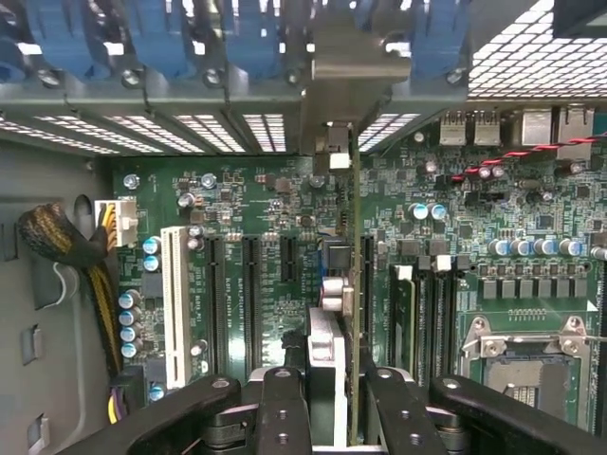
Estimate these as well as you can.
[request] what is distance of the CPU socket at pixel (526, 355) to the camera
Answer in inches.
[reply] Its depth is about 8.3 inches.
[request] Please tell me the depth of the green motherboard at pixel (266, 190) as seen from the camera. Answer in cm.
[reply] Close to 20.4 centimeters.
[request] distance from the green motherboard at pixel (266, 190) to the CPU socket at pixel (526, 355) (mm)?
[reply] Approximately 175 millimeters.
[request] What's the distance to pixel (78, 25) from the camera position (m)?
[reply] Depth: 0.078 meters.
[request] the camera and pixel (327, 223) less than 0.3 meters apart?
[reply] yes
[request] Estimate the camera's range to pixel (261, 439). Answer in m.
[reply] 0.075 meters or so.
